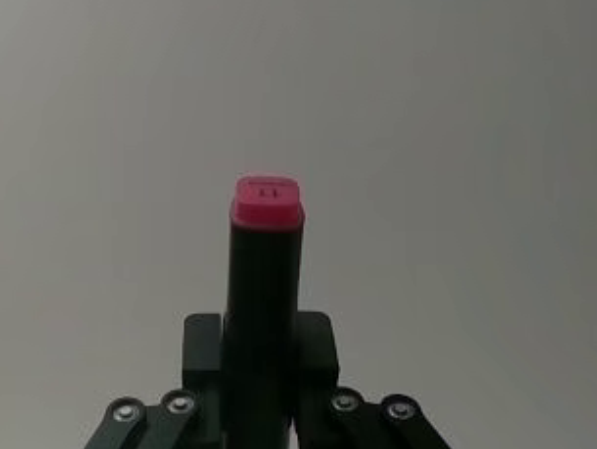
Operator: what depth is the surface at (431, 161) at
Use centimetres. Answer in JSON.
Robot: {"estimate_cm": 43.2}
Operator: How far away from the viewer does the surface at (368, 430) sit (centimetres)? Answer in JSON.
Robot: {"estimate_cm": 15.2}
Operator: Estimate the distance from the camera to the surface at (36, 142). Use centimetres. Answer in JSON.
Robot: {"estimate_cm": 52.7}
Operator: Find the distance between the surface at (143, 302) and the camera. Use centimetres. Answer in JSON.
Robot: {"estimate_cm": 55.3}
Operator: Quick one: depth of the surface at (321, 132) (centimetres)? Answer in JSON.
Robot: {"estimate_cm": 44.7}
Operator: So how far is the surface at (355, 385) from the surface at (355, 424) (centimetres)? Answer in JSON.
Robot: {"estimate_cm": 37.0}
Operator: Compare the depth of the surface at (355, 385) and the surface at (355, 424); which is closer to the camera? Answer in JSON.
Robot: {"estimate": "surface at (355, 424)"}
